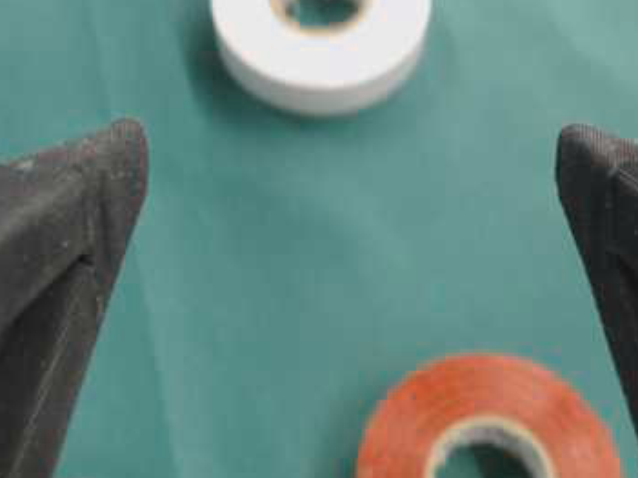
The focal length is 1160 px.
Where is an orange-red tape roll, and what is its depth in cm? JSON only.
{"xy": [506, 400], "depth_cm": 33.3}
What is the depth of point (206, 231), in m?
0.377
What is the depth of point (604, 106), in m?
0.409
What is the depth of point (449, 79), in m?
0.413
